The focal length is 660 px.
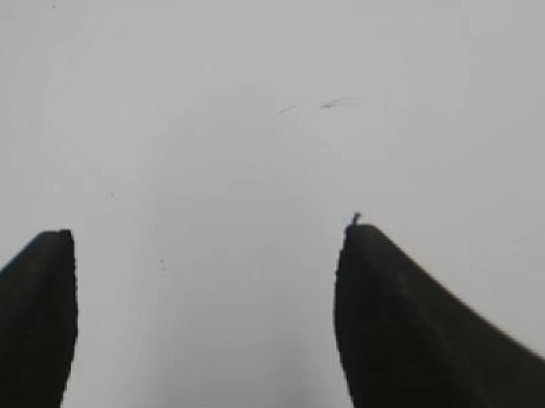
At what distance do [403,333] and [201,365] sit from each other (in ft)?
0.78

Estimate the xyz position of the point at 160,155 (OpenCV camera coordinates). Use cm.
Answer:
(-6.3, -2.7, 36.5)

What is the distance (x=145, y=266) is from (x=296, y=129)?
0.12 metres

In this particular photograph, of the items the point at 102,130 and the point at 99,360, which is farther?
the point at 102,130

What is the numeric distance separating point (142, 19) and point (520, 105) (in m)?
0.24

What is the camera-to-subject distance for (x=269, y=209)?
359mm

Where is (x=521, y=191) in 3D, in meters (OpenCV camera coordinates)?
(0.138, -0.008, 0.383)

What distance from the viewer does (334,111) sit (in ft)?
1.29

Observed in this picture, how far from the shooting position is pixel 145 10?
41.1 centimetres

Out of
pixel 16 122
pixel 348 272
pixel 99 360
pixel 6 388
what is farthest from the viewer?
pixel 16 122

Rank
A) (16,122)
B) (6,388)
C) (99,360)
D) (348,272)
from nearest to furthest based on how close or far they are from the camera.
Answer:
(6,388) < (348,272) < (99,360) < (16,122)

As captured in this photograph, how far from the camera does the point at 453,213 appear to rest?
372 millimetres

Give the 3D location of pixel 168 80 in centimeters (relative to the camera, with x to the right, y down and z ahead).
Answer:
(-6.3, -7.4, 38.8)

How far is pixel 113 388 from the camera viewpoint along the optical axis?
12.13 inches

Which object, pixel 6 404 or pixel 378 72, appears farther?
pixel 378 72

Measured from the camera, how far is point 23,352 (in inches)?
3.47

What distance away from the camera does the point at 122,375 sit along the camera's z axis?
12.24 inches

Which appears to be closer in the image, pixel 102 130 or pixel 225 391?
pixel 225 391

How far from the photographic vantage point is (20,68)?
14.95 inches

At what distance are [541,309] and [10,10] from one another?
1.153ft

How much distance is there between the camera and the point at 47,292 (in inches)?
3.82

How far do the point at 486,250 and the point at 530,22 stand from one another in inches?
6.88

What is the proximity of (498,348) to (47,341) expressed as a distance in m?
0.06
